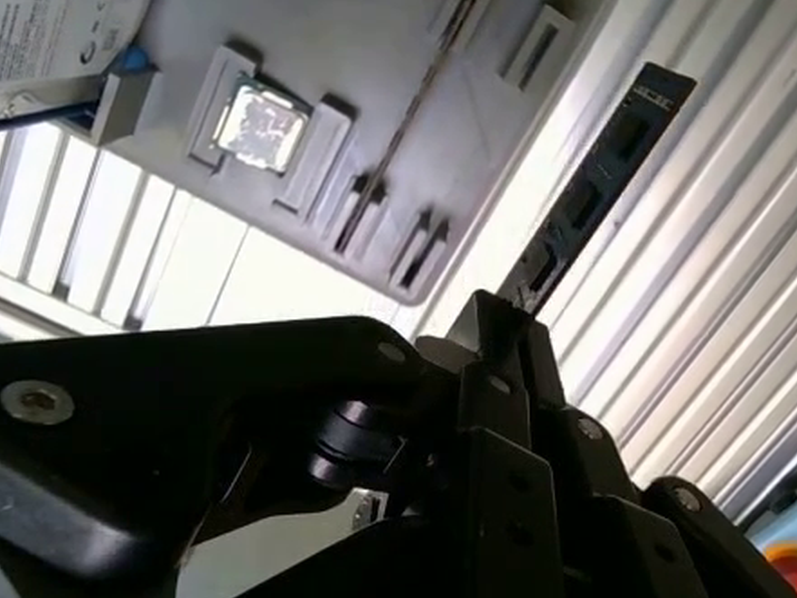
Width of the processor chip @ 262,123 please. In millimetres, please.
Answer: 33
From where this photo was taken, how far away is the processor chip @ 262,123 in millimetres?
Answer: 325
